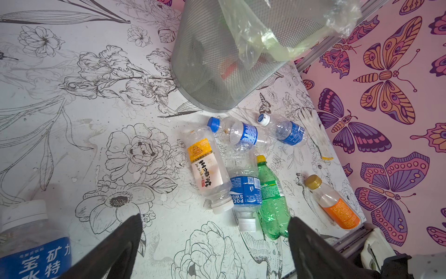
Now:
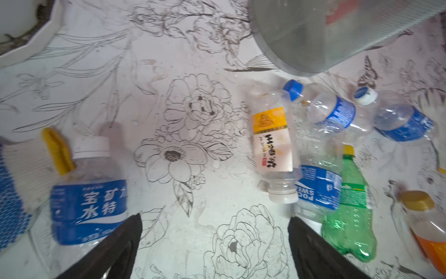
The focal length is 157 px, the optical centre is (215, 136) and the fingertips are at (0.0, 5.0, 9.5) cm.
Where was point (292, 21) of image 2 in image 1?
[201, 78]
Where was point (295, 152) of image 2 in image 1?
[222, 169]
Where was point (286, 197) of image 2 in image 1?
[224, 206]
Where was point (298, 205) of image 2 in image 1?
[236, 211]
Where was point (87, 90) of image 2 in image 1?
[13, 159]
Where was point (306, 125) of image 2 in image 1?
[231, 147]
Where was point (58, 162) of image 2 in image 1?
out of view
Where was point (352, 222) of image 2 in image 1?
[274, 210]
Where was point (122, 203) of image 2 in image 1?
[67, 261]
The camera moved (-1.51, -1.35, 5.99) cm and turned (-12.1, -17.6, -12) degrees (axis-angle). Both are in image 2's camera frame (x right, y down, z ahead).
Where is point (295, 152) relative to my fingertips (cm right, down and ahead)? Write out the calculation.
Match in image 1: (222, 169)
Lens distortion: small
With the camera's turn undone = (222, 169) rotated by (12.1, 17.6, 12) degrees = (268, 142)
Parallax in x = 268 − 295 = -27 px
Pixels from centre = 268 − 215 = 53 px
Depth = (focal length × move right − pixels from centre × move ahead) ÷ parallax = (157 × (-1.51) − 53 × 5.99) ÷ (-27) = (-237.07 − 317.47) ÷ (-27) = -554.54 ÷ (-27) = 20.5 cm
Right of the camera = (x − centre x) × depth ÷ focal length = (295 − 215) × 20.5 ÷ 157 = 10.4 cm
Down from the camera = (y − centre y) × depth ÷ focal length = (152 − 136) × 20.5 ÷ 157 = 2.1 cm
Offset = (right, down, depth) − fingertips = (10.4, 2.1, 20.5) − (0.0, 5.0, 9.5) = (10.4, -2.9, 11.0) cm
Between the fingers? no
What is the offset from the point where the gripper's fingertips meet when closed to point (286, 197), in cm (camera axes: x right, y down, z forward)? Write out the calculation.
Match in image 1: (224, 206)
Lens distortion: small
With the camera's turn undone = (224, 206) rotated by (12.1, 17.6, 12) degrees = (261, 177)
Parallax in x = 261 − 286 = -25 px
Pixels from centre = 261 − 215 = 46 px
Depth = (focal length × move right − pixels from centre × move ahead) ÷ parallax = (157 × (-1.51) − 46 × 5.99) ÷ (-25) = (-237.07 − 275.54) ÷ (-25) = -512.61 ÷ (-25) = 20.5 cm
Right of the camera ≈ 9.3 cm
Down from the camera ≈ 7.4 cm
Offset = (right, down, depth) − fingertips = (9.3, 7.4, 20.5) − (0.0, 5.0, 9.5) = (9.3, 2.4, 11.0) cm
Between the fingers? no
